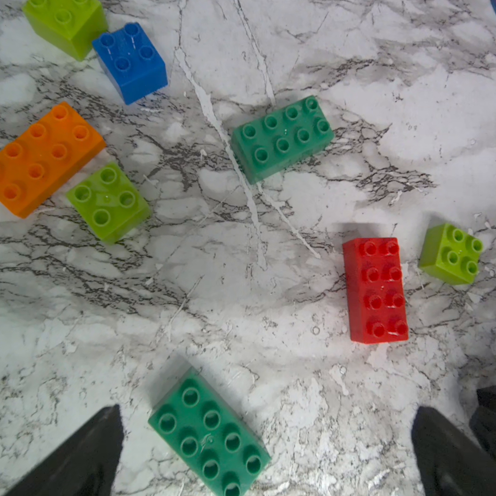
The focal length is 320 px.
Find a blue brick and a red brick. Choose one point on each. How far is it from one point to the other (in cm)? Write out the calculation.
Blue brick: at (130, 63), depth ≈ 18.5 cm
Red brick: at (374, 290), depth ≈ 20.0 cm
Gap across the image ≈ 19.5 cm
Depth gap = 20.0 - 18.5 = 1.5 cm
Distance = √(gap across the image² + depth gap²) = √(19.5² + 1.5²) = 19.6 cm
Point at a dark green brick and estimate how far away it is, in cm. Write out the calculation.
Position in the image: (209, 436)
Edges: (169, 394), (252, 483)
Apparent span = √((252 - 169)² + (483 - 394)²) = 122 px
Real span ≈ 6.3 cm
Depth = focal length · real span / apparent span = 320 · 6.3 / 122 = 16.5 cm
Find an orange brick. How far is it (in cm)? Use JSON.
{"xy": [39, 158], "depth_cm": 18.0}
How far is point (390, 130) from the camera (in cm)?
24.4
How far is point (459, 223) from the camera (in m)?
0.245
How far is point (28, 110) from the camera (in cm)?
19.0
